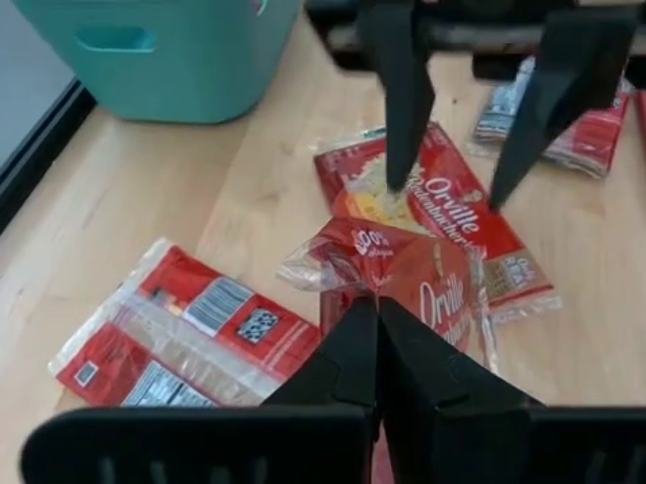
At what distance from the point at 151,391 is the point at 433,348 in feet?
0.735

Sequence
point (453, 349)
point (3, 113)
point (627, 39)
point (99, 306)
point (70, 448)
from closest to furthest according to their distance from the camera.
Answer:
point (70, 448) → point (453, 349) → point (627, 39) → point (99, 306) → point (3, 113)

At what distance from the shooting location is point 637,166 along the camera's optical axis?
317 millimetres

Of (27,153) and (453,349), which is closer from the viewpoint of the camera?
(453,349)

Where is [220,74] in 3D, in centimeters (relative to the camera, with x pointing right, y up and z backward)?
(-7.9, 13.0, -34.2)

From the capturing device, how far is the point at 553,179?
1.046 ft

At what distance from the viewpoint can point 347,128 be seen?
37.2 centimetres

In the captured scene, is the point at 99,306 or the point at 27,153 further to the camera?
the point at 27,153

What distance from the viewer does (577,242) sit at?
0.287m

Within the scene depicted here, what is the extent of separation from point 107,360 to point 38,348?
0.054 metres

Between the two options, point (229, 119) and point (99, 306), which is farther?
point (229, 119)

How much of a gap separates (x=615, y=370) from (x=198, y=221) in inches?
11.32

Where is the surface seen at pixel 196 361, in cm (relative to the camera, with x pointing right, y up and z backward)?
(-7.5, -7.1, -25.9)

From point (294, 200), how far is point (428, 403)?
27.9cm

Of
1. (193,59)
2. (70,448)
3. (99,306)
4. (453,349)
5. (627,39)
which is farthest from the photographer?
(193,59)

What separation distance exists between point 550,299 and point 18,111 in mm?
2201

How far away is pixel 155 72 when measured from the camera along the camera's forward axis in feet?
1.103

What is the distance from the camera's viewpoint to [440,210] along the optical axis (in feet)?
0.986

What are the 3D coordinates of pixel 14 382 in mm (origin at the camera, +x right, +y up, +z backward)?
(-191, -87, -273)

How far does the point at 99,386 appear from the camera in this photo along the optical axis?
0.262m

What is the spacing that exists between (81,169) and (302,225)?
0.205 metres

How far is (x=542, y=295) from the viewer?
26.5 cm

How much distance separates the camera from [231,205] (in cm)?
33.7
